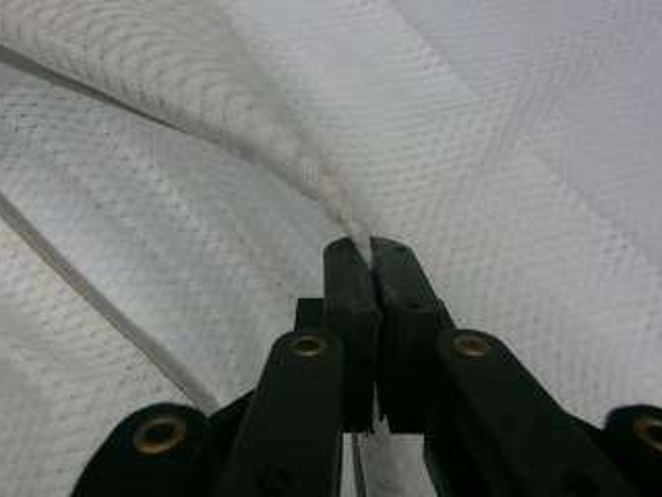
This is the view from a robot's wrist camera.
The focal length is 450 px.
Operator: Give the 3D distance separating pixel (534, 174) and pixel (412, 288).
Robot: Roughly 169 mm.
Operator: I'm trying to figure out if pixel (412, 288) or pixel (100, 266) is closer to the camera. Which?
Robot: Pixel (412, 288).
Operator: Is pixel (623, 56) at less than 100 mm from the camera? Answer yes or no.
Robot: No.
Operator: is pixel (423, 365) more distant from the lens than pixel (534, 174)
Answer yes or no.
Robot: No.
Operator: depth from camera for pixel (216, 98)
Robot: Roughly 138 mm.
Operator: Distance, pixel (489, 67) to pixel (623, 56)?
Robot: Roughly 82 mm.
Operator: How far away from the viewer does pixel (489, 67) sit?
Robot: Roughly 244 mm.
